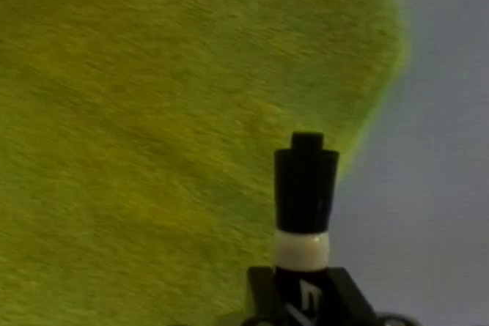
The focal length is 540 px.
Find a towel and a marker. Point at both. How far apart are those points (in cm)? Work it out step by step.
Towel: pixel (12, 120), depth ≈ 22.8 cm
Marker: pixel (305, 164), depth ≈ 15.3 cm
Difference in the image plane ≈ 11.3 cm
Depth difference = 22.8 - 15.3 = 7.5 cm
Distance = sqrt(difference in the image plane^2 + depth difference^2) = sqrt(11.3^2 + 7.5^2) = 13.6 cm
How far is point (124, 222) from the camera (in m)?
0.22
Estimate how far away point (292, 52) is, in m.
0.20
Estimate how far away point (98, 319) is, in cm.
23.1
